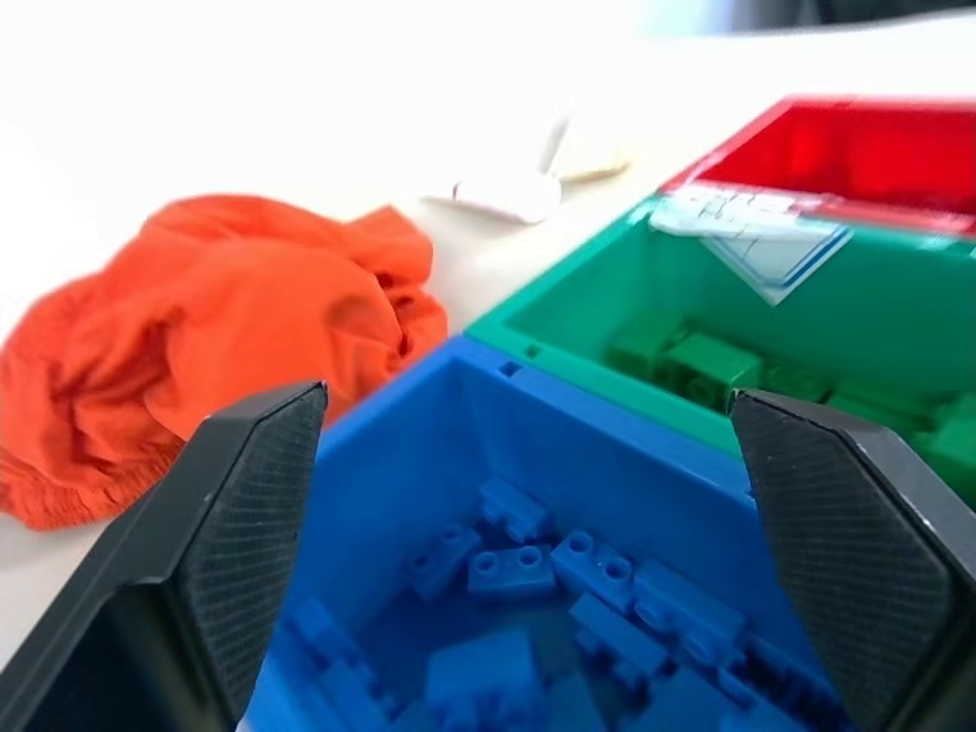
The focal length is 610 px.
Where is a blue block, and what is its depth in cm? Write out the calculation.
Pixel: (510, 572)
Edge pixels: (468, 579), (553, 567)
Size in pixels = √((553 - 468)² + (579 - 567)²) = 86 px
Physical size ≈ 3.0 cm
Distance from the camera = focal length · physical size / size in pixels = 610 · 3.0 / 86 = 21.3 cm
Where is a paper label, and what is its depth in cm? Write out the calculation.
Pixel: (773, 247)
Edge pixels: (726, 263), (770, 194)
Size in pixels = √((770 - 726)² + (263 - 194)²) = 82 px
Physical size ≈ 3.5 cm
Distance from the camera = focal length · physical size / size in pixels = 610 · 3.5 / 82 = 26.0 cm
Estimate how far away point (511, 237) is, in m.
0.469
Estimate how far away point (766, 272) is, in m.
0.246
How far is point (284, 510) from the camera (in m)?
0.080
